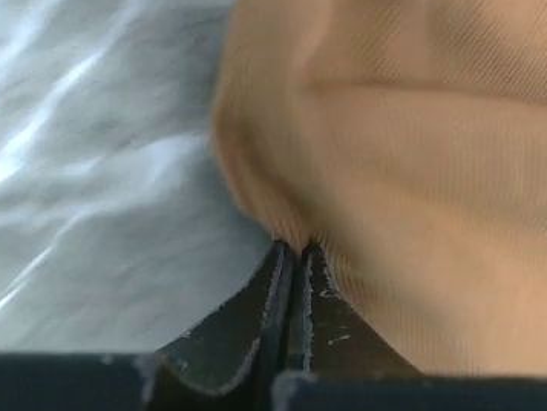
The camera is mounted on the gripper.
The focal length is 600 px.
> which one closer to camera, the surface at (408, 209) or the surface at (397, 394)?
The surface at (397, 394).
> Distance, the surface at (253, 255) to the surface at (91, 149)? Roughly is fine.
50 millimetres.
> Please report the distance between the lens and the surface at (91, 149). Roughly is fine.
135 millimetres.
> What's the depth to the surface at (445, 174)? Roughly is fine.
159 millimetres.
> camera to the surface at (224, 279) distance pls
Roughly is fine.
161 millimetres.
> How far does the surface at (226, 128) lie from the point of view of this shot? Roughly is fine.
140 millimetres.
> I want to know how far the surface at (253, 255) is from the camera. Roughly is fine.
160 millimetres.
